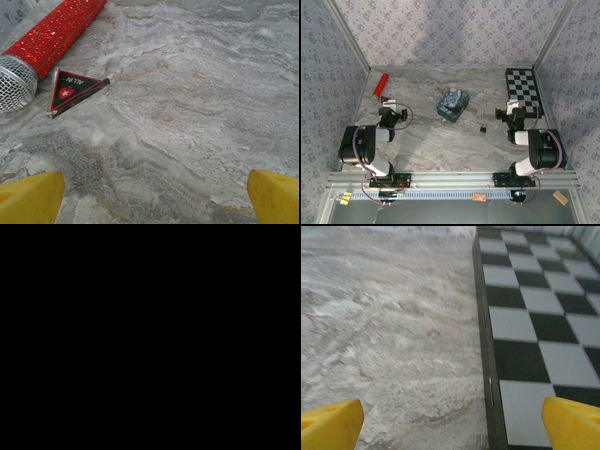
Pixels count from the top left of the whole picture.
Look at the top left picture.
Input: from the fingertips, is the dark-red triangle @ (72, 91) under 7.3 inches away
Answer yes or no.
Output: yes
